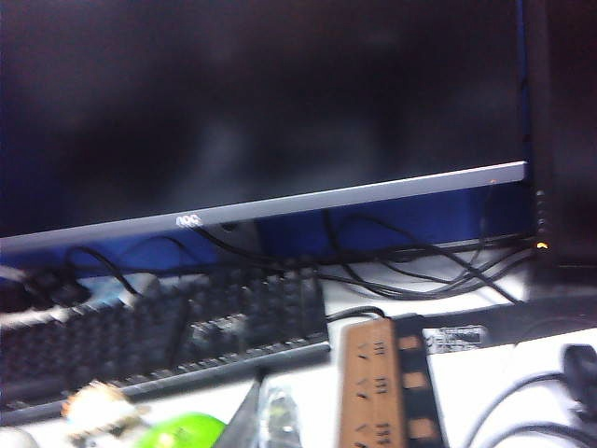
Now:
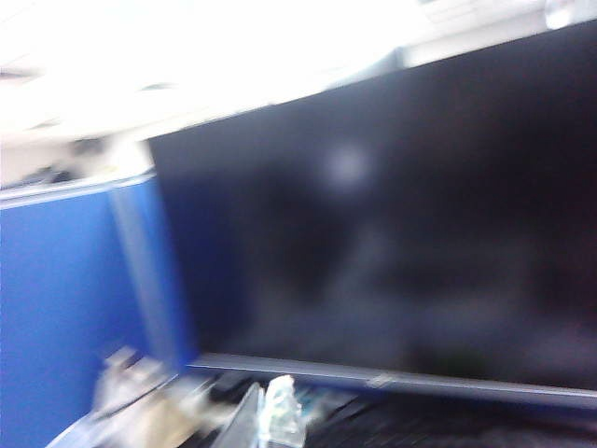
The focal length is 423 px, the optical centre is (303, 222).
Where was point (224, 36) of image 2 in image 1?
out of view
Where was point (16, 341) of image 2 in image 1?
out of view
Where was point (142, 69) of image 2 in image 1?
out of view
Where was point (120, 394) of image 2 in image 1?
out of view
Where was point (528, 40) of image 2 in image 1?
out of view
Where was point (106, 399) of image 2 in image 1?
out of view
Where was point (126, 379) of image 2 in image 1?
out of view
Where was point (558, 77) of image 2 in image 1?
out of view
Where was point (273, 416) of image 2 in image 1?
on the gripper
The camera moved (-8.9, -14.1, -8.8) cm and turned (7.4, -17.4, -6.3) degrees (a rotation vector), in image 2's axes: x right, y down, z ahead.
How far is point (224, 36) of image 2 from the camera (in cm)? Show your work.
Match in image 1: out of view, so can't triangulate
Depth ≈ 229.2 cm
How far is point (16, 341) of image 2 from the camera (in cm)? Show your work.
Match in image 1: out of view, so can't triangulate
Depth ≈ 64.6 cm
